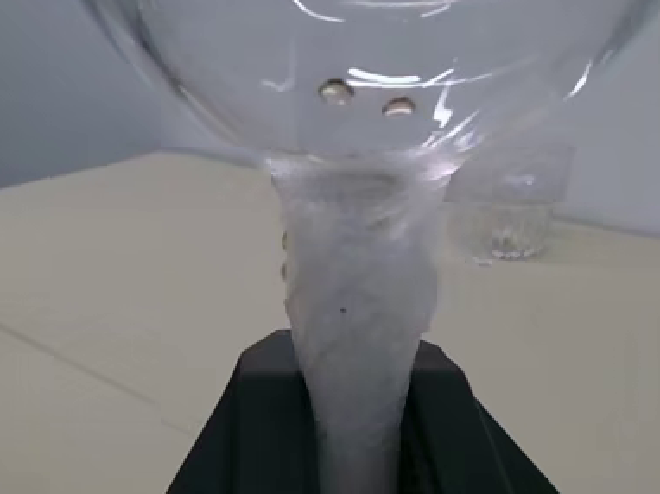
Prompt: What depth does the camera see point [75, 354] at?
Response: Point [75, 354] sits about 324 mm away.

Prompt: Estimate the camera's range to point [206, 467].
Response: Its depth is about 62 mm.

Prompt: Pick the nearer of point [304, 308] and point [26, 363].
Response: Point [304, 308] is in front.

Prompt: How far would I have to move to get from point [463, 399] to point [536, 234] in a straight line?
Response: I'd say 426 mm.

